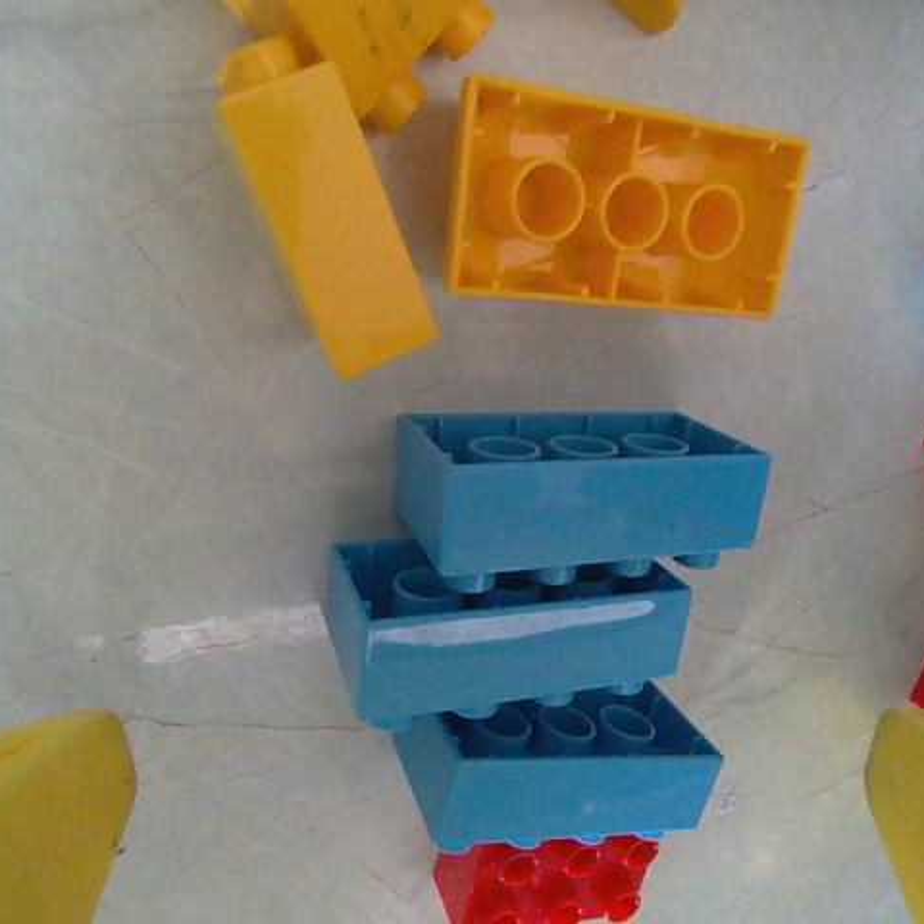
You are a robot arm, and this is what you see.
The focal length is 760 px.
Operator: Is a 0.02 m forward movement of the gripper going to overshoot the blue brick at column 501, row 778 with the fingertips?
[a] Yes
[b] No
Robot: [b] No
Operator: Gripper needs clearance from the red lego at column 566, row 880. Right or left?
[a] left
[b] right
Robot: [a] left
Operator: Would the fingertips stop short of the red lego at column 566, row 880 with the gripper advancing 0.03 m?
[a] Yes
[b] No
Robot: [a] Yes
